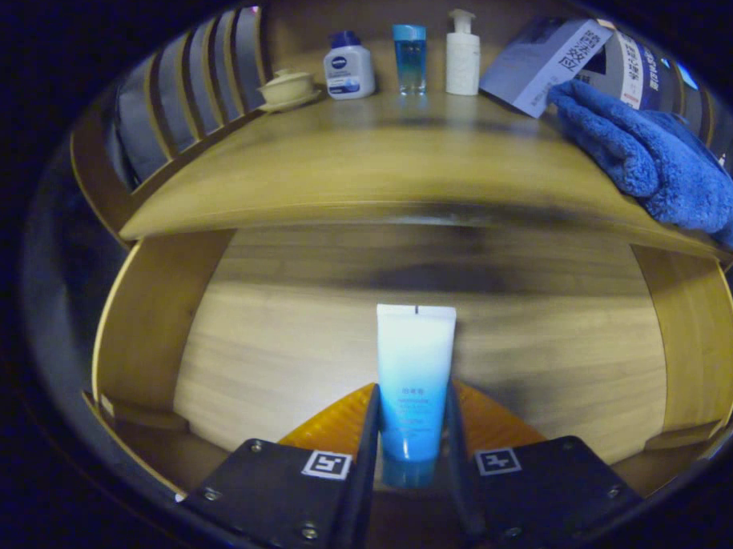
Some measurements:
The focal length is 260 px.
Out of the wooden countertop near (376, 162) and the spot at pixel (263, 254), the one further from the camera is the spot at pixel (263, 254).
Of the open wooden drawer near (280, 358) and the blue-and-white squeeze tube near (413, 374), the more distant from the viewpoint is the open wooden drawer.
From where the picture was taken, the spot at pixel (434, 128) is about 16.2 cm away.
